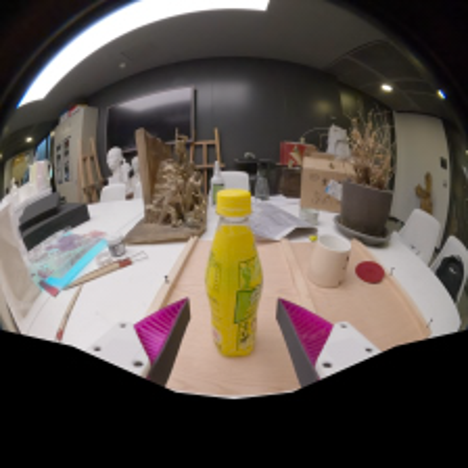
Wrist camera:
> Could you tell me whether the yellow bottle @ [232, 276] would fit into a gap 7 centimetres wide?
Yes
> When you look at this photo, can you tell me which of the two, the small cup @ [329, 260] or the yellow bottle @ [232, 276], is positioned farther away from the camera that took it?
The small cup
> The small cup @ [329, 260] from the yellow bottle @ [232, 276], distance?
~26 centimetres
